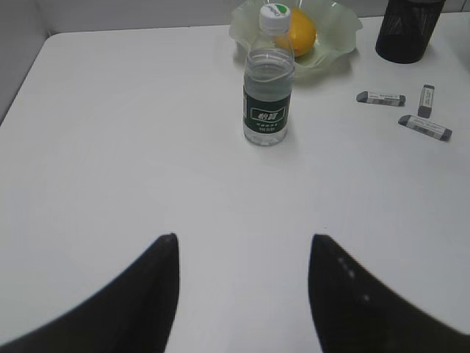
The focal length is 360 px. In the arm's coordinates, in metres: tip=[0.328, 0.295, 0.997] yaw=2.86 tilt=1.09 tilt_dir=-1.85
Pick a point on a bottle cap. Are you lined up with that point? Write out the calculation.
Bottle cap: at (275, 15)
Going straight down, the gripper lands: below the picture
Gap right in the picture ≈ 0.035 m
Gap up in the picture ≈ 0.299 m
Picture right, in the arm's axes = (cos(yaw), sin(yaw)) = (cos(2.86), sin(2.86)) = (-0.961, 0.278)
Picture up, in the arm's axes = (-sin(yaw), cos(yaw)) = (-0.278, -0.961)
Move = gap right · picture right + gap up · picture up = 0.035 · (-0.961, 0.278) + 0.299 · (-0.278, -0.961) = (-0.117, -0.278) m
Goal = tip + move = (0.328, 0.295) + (-0.117, -0.278) = (0.211, 0.017) m
Length of the move = √((-0.117)² + (-0.278)²) = 0.302 m
Lined up (within 0.02 m)? 0.302 ≥ 0.02, so no
